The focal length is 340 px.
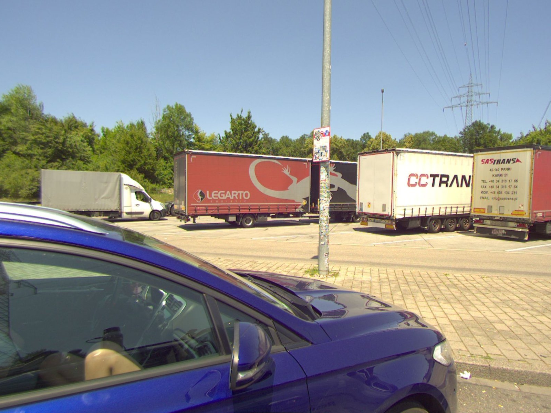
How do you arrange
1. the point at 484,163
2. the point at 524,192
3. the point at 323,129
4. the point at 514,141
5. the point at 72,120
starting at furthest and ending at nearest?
the point at 72,120, the point at 514,141, the point at 484,163, the point at 524,192, the point at 323,129

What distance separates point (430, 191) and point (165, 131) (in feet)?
111

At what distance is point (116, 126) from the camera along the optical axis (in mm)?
44073

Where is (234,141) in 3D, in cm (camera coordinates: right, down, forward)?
(-536, -810, 4414)

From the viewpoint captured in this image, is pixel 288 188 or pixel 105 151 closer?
pixel 288 188

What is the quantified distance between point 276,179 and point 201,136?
25355mm

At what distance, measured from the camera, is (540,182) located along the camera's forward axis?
1410 centimetres

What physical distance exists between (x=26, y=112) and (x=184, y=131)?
62.7 feet

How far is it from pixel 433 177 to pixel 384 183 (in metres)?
2.98

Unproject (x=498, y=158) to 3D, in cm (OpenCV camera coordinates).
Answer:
(1002, -208, 1513)

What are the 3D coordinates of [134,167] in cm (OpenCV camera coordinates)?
(-1365, -363, 3306)

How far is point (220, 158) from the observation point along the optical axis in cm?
1823

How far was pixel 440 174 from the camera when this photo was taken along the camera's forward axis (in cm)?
1742

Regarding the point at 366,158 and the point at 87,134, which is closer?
the point at 366,158

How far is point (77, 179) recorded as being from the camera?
21169 mm

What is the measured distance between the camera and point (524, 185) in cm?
1408

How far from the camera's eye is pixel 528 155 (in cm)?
1421

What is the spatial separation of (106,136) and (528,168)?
43.6 metres

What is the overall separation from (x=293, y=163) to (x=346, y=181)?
4367 mm

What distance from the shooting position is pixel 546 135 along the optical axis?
121ft

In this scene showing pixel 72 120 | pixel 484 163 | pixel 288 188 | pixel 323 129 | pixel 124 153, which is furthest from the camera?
pixel 72 120

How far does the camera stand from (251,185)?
1920 cm

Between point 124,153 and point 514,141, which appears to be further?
point 514,141
